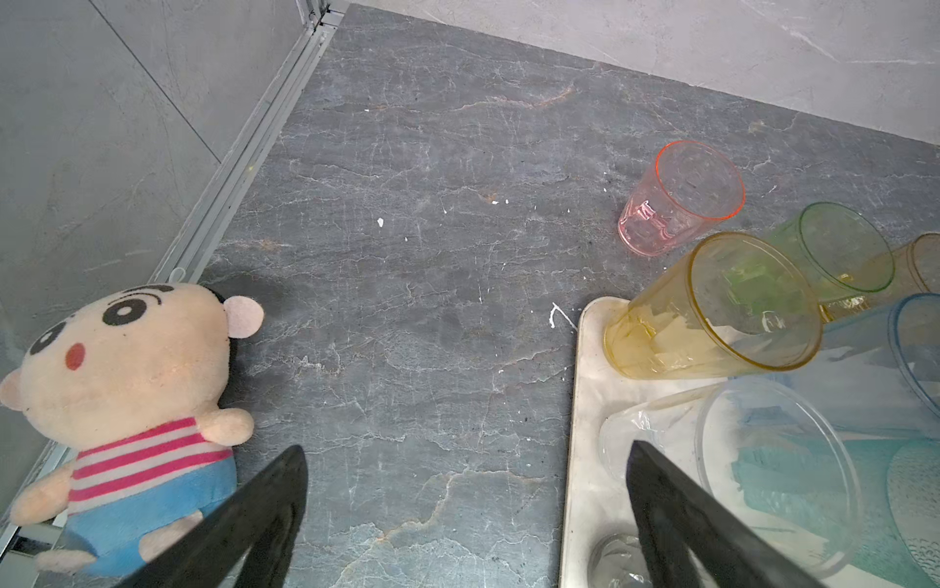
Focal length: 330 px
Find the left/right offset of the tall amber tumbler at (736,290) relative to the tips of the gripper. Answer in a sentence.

Laterally, the tall amber tumbler at (736,290) lies away from the gripper tips by 0.195m to the right.

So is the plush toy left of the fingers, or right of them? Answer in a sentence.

Compared with the jaws, the plush toy is off to the left.

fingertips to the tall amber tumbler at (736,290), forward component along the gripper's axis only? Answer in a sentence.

To be level with the tall amber tumbler at (736,290), the gripper must still advance 0.148m.

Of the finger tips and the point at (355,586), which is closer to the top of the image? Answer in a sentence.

The finger tips are nearer the top of the image than the point at (355,586).

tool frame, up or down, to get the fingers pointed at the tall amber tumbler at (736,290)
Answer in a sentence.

To aim directly at the tall amber tumbler at (736,290), the end effector must shift, in its own frame, down.

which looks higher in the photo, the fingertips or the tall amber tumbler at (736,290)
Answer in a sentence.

The tall amber tumbler at (736,290) is higher in the photo.

